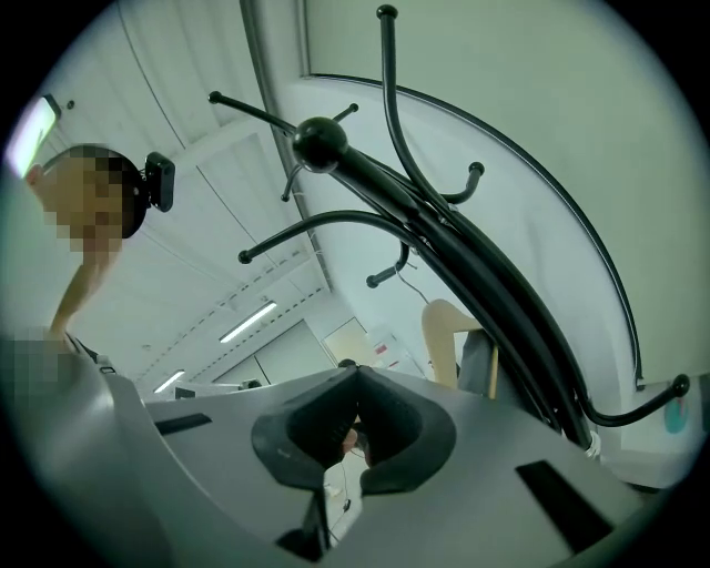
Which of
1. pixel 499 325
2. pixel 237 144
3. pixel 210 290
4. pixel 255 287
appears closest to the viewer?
pixel 499 325

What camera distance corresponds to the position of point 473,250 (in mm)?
117

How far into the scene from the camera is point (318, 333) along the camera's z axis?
12.401ft

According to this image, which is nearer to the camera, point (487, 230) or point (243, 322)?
point (487, 230)

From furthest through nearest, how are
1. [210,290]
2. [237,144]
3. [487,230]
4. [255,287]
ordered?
[255,287], [210,290], [237,144], [487,230]

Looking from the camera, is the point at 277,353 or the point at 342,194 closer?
the point at 342,194

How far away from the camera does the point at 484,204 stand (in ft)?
1.027

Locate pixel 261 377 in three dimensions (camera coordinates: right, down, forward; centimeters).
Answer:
(-249.1, 246.9, 367.1)

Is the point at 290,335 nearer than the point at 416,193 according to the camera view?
No

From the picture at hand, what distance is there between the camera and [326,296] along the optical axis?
397.8 cm

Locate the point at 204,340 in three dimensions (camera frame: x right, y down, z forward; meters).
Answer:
(-2.827, 1.063, 2.386)

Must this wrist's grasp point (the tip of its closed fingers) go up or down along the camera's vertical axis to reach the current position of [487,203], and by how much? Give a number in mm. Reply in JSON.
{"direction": "up", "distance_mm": 233}

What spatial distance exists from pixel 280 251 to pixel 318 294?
195.3 centimetres

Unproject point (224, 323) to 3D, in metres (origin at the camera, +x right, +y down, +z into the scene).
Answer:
(-2.367, 0.726, 2.499)

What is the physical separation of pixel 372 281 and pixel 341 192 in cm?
87.8

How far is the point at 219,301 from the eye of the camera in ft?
6.758

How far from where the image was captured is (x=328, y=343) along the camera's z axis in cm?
369.6

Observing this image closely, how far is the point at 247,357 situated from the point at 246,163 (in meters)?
4.589

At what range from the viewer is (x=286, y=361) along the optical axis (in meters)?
3.825

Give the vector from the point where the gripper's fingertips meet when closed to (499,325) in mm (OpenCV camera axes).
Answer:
(124, -18, 5)

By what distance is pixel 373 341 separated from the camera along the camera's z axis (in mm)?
1675

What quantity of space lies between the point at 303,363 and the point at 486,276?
14.374 feet

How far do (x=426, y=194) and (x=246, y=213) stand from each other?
182.1 cm

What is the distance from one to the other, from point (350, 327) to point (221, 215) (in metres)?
3.162

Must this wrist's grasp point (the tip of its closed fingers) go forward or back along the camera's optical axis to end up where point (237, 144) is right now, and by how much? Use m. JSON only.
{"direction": "forward", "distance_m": 0.759}

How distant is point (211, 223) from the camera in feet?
3.988

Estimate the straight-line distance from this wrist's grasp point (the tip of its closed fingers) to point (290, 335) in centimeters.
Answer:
438.9
